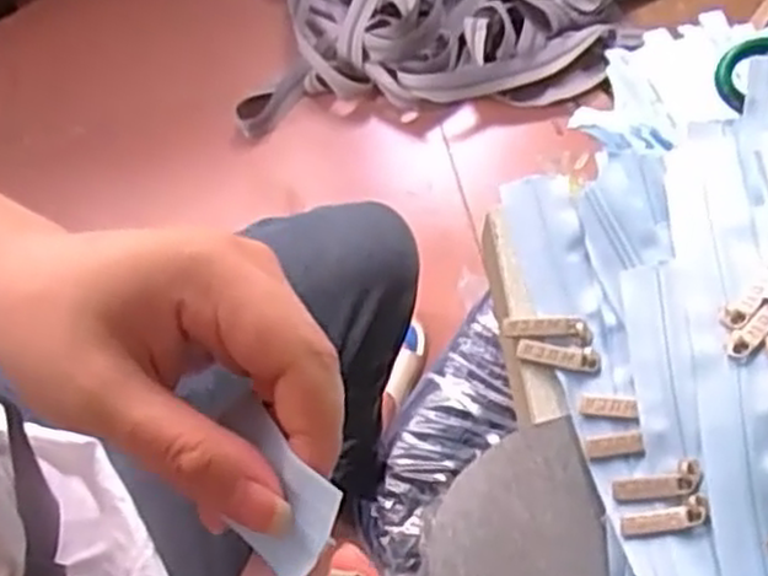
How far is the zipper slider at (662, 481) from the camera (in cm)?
37.0
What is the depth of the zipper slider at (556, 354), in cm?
40.7
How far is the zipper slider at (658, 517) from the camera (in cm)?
36.4
